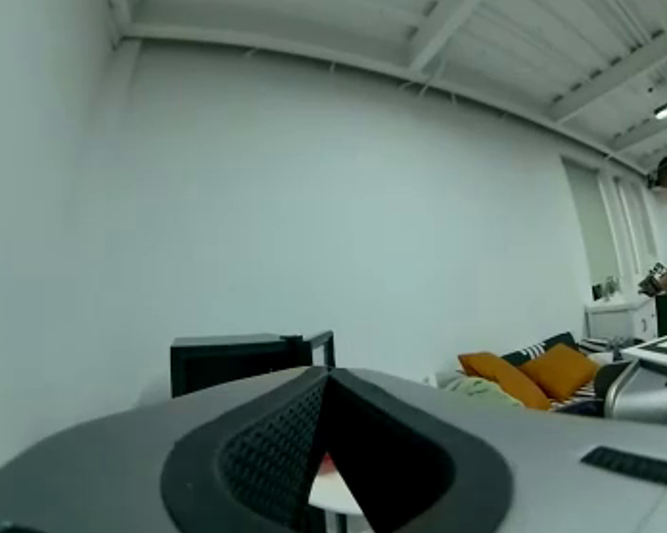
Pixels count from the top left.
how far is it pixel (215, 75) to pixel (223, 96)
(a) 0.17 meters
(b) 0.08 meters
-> (a)
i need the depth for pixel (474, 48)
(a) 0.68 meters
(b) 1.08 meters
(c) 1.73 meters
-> (c)
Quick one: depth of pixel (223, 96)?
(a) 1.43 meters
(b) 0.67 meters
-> (a)
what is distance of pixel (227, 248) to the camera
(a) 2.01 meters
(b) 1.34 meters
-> (b)
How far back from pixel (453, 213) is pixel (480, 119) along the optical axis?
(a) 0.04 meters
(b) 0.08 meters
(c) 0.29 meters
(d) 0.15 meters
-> (c)
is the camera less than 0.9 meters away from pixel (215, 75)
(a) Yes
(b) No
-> (b)
